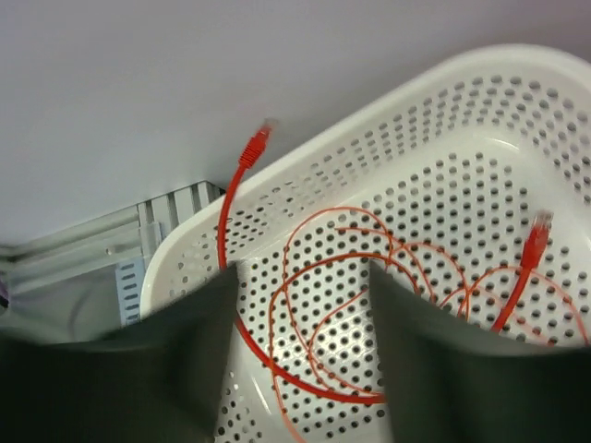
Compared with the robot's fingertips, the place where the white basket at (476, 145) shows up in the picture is higher.
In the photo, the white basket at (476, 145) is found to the right of the gripper.
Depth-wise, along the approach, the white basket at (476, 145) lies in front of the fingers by 16 centimetres.
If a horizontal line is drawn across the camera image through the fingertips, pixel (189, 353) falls below it.
